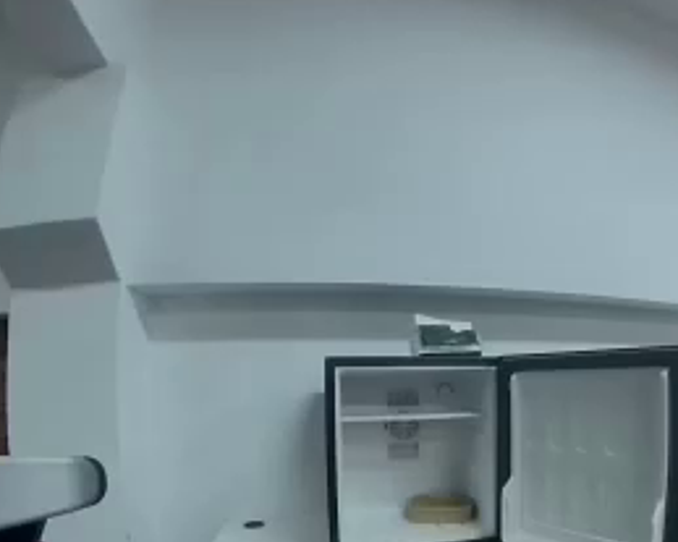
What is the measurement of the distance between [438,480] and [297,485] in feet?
1.507

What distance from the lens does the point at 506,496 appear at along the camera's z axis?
27.27 inches

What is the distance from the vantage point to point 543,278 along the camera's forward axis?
120.3 cm

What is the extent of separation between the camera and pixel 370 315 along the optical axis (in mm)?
1295

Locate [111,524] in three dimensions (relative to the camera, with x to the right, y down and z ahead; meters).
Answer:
(-0.688, 0.672, 0.934)

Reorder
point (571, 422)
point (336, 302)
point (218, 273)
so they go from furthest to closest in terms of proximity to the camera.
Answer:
point (336, 302) → point (218, 273) → point (571, 422)

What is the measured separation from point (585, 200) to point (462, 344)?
0.841m

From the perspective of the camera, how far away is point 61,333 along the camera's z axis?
1087 millimetres

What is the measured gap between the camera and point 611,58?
60.60 inches

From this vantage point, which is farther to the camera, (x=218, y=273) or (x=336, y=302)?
(x=336, y=302)

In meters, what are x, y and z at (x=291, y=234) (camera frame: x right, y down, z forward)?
(-0.137, -0.108, 1.193)

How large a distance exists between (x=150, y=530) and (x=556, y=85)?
2.164m

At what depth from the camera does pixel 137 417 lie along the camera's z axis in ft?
3.635

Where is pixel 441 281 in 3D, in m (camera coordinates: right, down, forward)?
(0.305, 0.025, 1.177)

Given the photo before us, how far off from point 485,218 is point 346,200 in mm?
445

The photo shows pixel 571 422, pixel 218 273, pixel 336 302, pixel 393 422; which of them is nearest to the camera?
pixel 571 422

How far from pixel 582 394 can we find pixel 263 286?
914 millimetres

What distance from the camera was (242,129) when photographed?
4.192 ft

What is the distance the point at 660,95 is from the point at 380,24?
1332 millimetres

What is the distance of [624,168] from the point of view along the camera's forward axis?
1.362 metres

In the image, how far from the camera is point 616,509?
515 millimetres

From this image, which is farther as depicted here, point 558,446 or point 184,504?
point 184,504

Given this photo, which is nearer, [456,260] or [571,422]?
[571,422]
